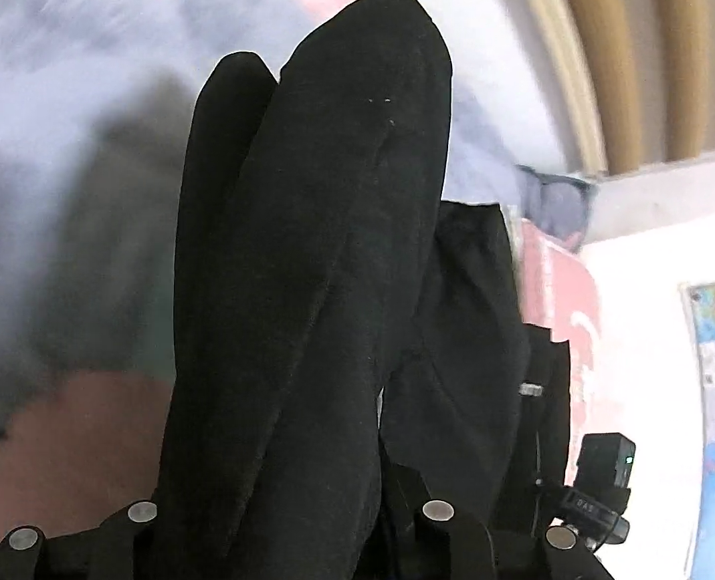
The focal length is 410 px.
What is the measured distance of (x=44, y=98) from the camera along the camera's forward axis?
0.416ft

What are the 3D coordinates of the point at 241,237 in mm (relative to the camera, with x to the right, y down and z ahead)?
(-26, -12, 91)

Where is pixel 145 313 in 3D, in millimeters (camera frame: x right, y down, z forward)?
(-86, 9, 152)

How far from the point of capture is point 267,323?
0.08 meters

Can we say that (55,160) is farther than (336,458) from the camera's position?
Yes

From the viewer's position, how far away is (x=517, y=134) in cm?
88.9

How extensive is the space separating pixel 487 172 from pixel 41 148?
0.76m

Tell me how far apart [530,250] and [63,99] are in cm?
80.5

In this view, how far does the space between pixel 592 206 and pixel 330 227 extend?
1.05 metres

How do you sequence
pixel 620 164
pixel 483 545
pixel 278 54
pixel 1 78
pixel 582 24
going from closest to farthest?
pixel 483 545 → pixel 1 78 → pixel 278 54 → pixel 582 24 → pixel 620 164

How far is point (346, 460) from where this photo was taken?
7.8 centimetres

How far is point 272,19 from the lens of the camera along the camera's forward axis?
0.29 metres

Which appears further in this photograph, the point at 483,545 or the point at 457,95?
the point at 457,95

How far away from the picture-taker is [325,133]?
0.10 metres

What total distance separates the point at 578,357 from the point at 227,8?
818mm

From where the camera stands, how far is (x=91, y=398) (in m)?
0.13

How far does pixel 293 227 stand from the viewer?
0.09m

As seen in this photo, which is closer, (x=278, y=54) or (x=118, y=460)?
(x=118, y=460)

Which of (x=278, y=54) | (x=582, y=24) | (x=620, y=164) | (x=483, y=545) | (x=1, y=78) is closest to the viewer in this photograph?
(x=483, y=545)

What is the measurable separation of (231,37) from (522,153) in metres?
0.88

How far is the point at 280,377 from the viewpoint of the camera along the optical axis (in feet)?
0.26

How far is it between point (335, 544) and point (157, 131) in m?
0.20

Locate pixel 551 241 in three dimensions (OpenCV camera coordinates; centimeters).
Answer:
(41.3, -10.6, 80.0)
